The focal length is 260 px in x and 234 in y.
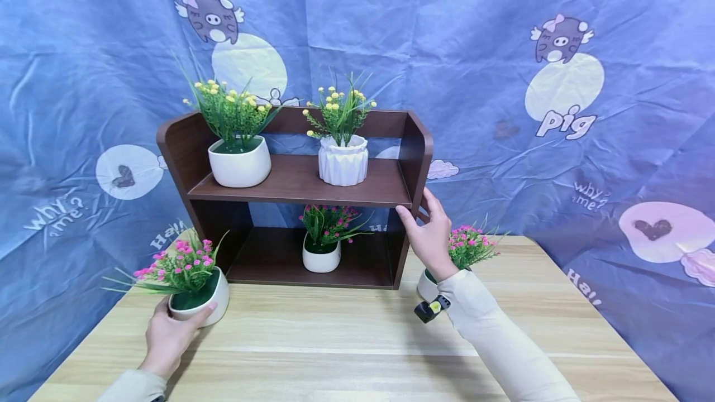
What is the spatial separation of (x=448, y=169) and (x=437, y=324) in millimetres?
388

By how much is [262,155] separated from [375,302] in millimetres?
401

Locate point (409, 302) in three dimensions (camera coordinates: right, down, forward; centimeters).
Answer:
(12.3, 24.0, 55.4)

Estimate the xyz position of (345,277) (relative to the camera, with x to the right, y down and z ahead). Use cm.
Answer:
(-1.4, 19.5, 59.9)

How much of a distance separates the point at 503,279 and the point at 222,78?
2.574 ft

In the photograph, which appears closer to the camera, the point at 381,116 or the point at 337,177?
the point at 337,177

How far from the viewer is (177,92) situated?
503 mm

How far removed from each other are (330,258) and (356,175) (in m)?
0.231

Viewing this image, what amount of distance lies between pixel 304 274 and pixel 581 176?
679mm

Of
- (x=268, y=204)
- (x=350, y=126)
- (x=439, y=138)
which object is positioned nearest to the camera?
(x=350, y=126)

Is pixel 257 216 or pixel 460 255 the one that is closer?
pixel 460 255

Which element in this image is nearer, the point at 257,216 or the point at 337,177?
the point at 337,177

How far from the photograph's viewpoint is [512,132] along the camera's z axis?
57.4 cm

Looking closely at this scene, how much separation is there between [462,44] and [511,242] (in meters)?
0.558

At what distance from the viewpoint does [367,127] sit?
567 mm

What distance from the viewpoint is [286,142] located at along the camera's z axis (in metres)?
0.589

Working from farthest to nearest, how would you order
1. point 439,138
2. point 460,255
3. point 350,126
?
point 439,138
point 460,255
point 350,126

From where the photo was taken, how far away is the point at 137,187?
1.857 ft

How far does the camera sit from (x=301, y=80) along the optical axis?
0.516m

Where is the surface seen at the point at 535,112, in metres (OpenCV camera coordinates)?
(0.387, -0.209, 0.545)

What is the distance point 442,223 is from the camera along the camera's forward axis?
0.401 m

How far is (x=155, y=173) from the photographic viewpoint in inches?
23.42

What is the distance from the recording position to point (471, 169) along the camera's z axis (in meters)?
0.637
